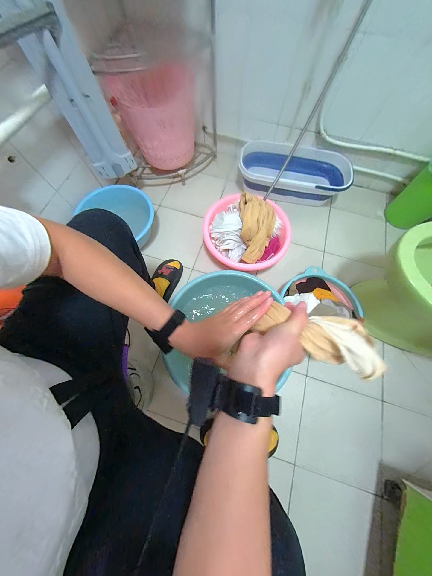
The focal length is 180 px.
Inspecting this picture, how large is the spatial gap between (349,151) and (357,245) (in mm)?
474

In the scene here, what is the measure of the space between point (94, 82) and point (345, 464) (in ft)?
5.358

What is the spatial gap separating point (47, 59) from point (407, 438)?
1808 millimetres

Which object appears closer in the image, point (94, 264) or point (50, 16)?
point (94, 264)

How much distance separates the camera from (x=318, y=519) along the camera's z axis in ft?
1.958

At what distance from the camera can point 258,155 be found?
959 millimetres

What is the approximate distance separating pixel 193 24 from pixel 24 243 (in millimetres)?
1041

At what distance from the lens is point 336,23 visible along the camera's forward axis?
0.594 m

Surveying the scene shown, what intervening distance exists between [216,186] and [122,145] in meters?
0.473

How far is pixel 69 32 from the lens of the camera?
21.45 inches

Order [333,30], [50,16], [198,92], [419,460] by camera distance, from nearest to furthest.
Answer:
1. [50,16]
2. [333,30]
3. [419,460]
4. [198,92]

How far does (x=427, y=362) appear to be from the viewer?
2.515ft

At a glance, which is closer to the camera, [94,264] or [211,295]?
[94,264]

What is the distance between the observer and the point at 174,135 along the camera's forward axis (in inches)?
31.83

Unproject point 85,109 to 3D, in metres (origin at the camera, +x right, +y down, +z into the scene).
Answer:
(-0.480, -0.657, 0.674)

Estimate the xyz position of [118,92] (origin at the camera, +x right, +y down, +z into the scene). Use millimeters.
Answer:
(-437, -881, 823)

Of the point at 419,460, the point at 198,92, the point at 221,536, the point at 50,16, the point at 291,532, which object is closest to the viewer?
the point at 221,536

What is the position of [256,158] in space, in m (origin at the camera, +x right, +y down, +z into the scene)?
(0.216, -0.685, 0.968)

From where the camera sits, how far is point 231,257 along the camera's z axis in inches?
31.32

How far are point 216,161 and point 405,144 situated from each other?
2.972ft

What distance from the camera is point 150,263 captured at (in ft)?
2.869

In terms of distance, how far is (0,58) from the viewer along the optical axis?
1.585 feet
